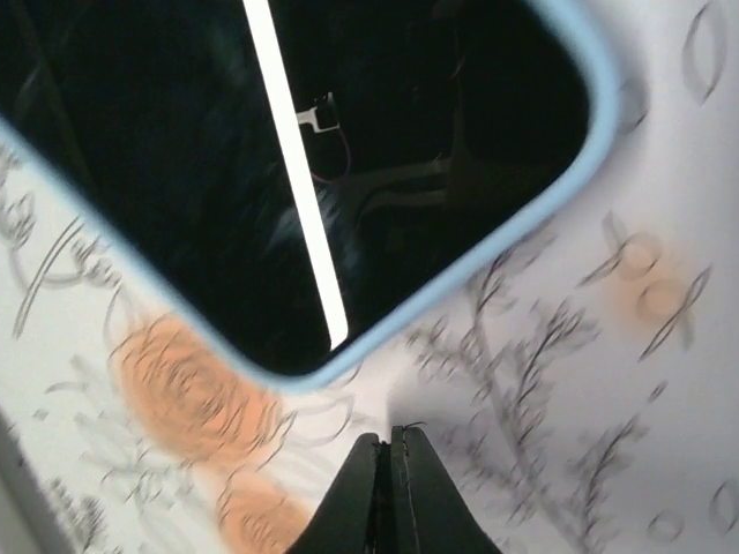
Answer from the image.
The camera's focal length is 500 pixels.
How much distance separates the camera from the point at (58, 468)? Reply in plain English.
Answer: The point at (58, 468) sits 0.131 metres from the camera.
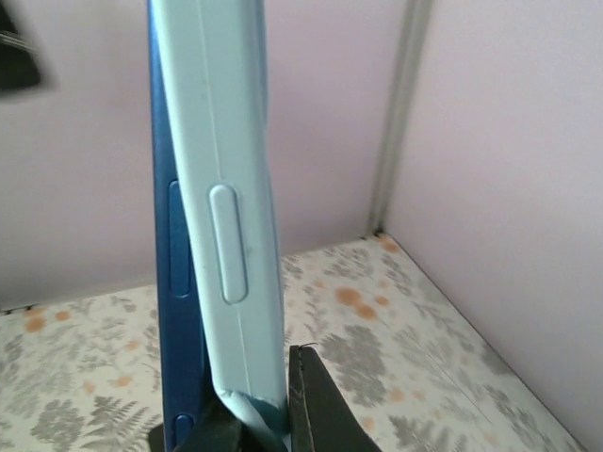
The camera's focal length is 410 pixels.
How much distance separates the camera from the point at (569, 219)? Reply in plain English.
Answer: The point at (569, 219) sits 0.469 metres from the camera.
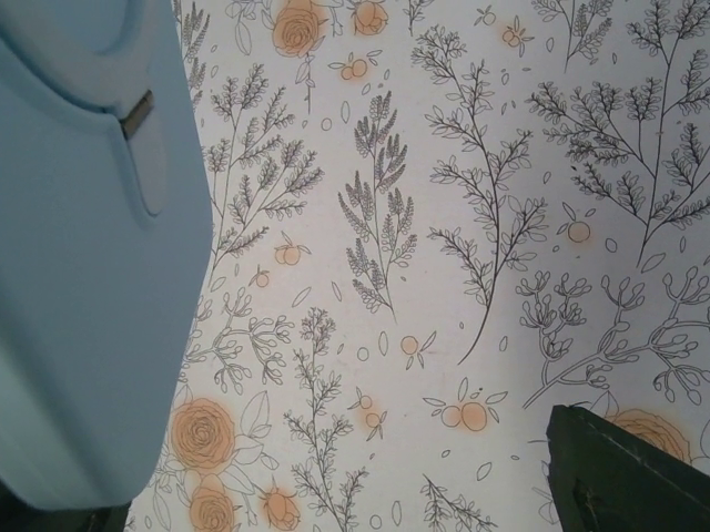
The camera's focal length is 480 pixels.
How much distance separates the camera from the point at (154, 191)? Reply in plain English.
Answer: The point at (154, 191) sits 0.071 metres from the camera.
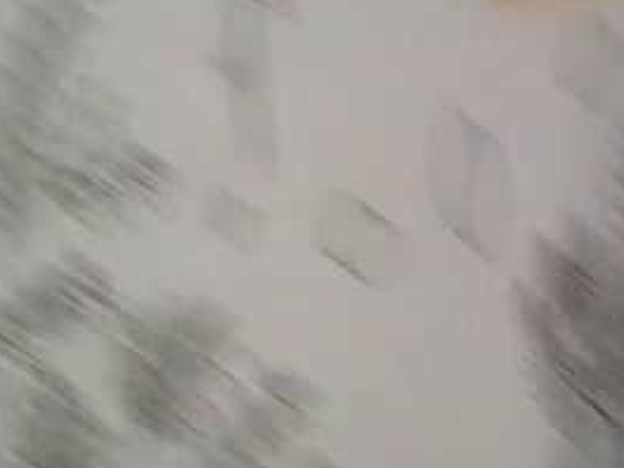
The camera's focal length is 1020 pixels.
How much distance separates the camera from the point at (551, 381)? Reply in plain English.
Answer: The point at (551, 381) sits 0.085 metres from the camera.
